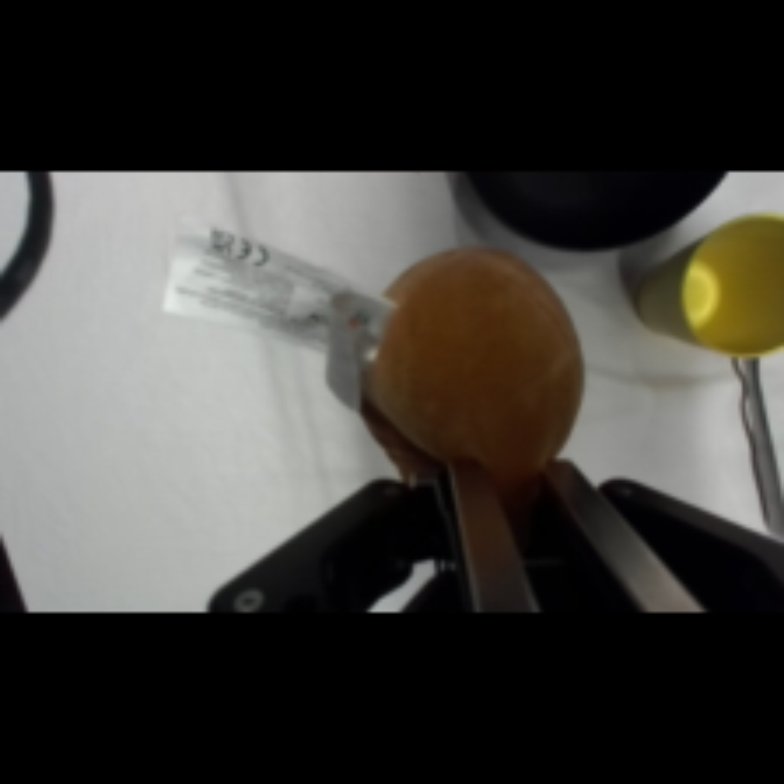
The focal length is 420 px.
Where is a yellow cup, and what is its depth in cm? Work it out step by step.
Position in the image: (726, 292)
Endpoints: (710, 236), (710, 348)
Size in the image = 348 − 236 = 112 px
Real size ≈ 7.6 cm
Distance from the camera = focal length × real size / size in the image = 420 × 7.6 / 112 = 28.5 cm
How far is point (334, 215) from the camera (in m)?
0.332
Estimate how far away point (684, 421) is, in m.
0.331
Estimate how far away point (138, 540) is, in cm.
39.2
